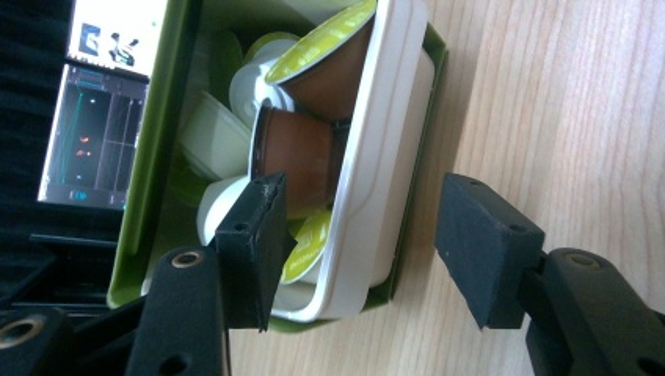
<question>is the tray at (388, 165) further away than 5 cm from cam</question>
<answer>yes</answer>
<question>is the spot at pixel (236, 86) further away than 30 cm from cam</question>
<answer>no</answer>
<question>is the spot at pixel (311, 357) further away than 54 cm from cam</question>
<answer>no</answer>
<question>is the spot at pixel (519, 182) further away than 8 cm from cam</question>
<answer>yes</answer>
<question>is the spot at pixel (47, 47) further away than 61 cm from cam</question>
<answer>yes</answer>
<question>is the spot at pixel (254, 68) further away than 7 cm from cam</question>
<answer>yes</answer>
